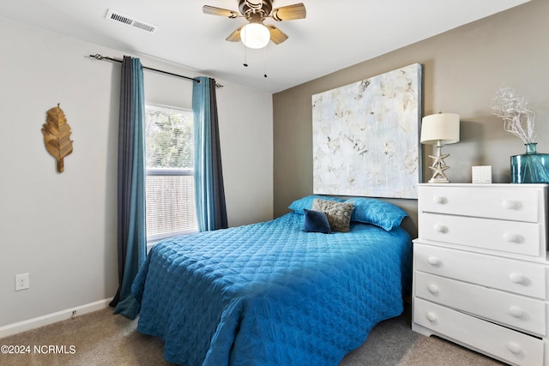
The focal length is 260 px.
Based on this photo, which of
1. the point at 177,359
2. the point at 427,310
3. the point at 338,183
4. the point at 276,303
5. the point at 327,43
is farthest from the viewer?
the point at 338,183

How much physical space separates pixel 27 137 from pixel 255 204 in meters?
2.48

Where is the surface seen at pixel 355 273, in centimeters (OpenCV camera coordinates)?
(53, 59, 172)

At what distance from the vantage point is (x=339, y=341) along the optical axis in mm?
1544

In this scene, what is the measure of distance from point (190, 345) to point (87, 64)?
2.57m

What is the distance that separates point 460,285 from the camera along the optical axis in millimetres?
1837

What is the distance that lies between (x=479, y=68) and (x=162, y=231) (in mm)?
3376

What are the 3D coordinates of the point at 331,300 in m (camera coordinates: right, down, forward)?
(0.33, 0.69, 1.52)

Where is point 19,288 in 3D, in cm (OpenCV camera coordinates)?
(-207, 86, 212)

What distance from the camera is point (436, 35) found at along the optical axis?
2363mm

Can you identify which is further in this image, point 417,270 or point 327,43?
point 327,43

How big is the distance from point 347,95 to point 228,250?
219cm

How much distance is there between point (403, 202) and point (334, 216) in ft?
2.36

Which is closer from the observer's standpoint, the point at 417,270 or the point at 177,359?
the point at 177,359

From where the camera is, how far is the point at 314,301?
1.43 meters

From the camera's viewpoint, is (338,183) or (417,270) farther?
(338,183)

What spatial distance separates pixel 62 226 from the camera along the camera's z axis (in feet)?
7.59

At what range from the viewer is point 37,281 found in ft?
7.21

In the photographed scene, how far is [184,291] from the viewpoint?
1.60 metres

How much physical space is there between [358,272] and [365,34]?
6.67ft

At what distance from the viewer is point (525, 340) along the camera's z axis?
1.57m

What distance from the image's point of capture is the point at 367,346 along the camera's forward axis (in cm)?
187

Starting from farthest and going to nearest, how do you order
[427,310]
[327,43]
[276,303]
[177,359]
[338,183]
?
1. [338,183]
2. [327,43]
3. [427,310]
4. [177,359]
5. [276,303]
